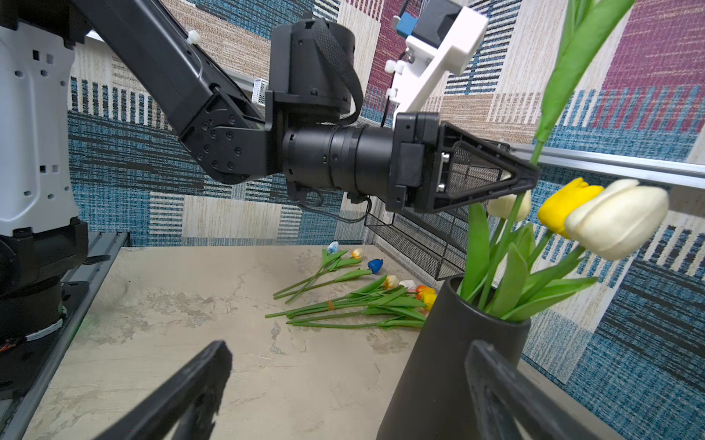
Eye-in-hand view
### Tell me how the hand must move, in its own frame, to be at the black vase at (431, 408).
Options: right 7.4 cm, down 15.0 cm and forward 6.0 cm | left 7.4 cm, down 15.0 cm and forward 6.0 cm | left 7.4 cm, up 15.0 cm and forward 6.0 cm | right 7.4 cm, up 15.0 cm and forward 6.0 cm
right 7.4 cm, down 15.0 cm and forward 6.0 cm

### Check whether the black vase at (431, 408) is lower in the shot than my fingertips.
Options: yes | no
yes

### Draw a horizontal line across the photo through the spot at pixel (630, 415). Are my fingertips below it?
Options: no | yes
no

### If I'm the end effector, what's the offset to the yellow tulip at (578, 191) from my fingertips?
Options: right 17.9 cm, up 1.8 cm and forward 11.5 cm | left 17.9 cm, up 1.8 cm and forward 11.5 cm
right 17.9 cm, up 1.8 cm and forward 11.5 cm

